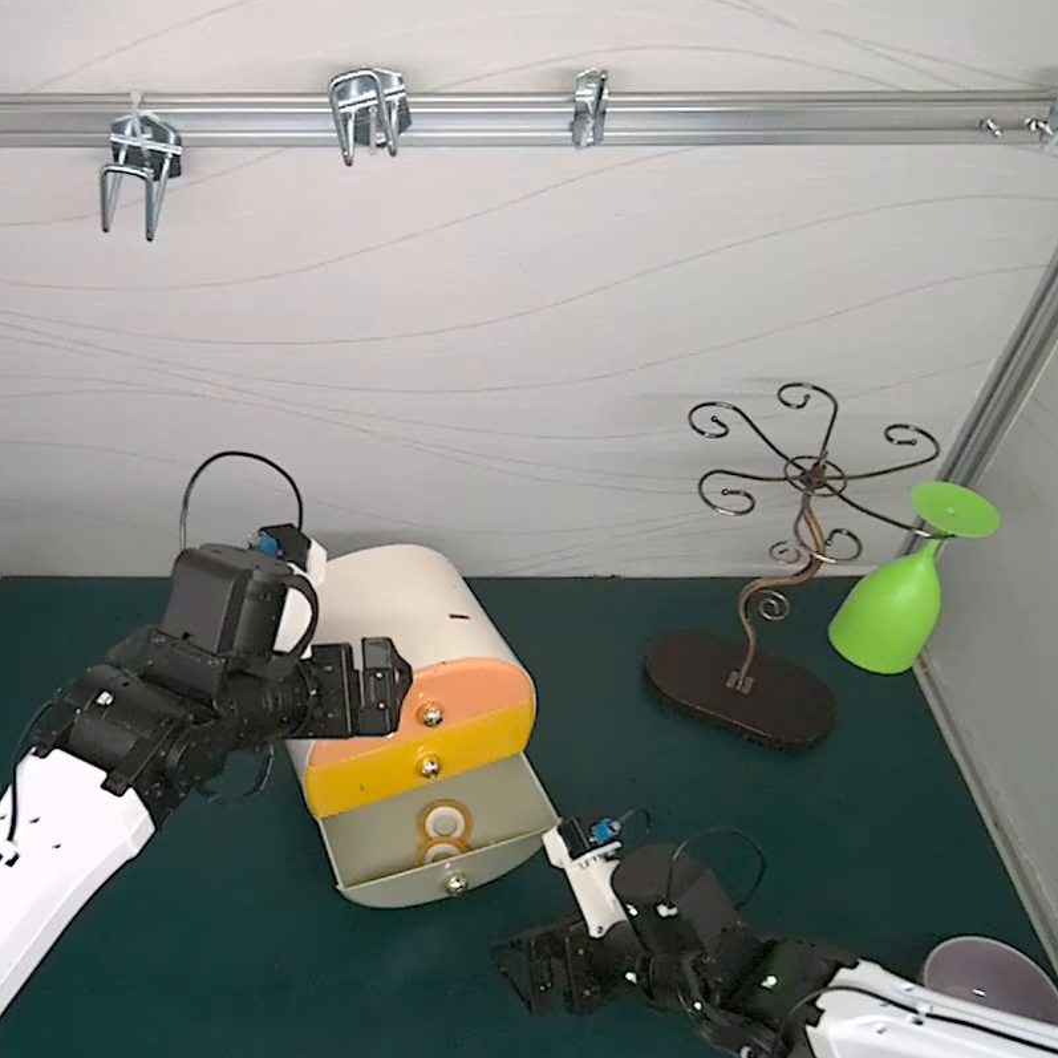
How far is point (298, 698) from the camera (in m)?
0.637
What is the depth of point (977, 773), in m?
1.118
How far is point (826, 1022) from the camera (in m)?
0.580
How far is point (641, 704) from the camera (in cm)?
114.5
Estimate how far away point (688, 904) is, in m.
0.637
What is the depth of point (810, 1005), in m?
0.596
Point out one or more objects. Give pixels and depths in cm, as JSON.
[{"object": "yellow middle drawer", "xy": [343, 782], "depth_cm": 89.6}, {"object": "brown metal cup stand", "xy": [745, 689], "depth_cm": 111.4}, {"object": "green plastic goblet", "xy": [886, 625], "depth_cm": 88.8}]
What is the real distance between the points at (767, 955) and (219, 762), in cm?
39.3
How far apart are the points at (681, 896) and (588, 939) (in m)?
0.131
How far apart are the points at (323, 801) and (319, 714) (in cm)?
25.5
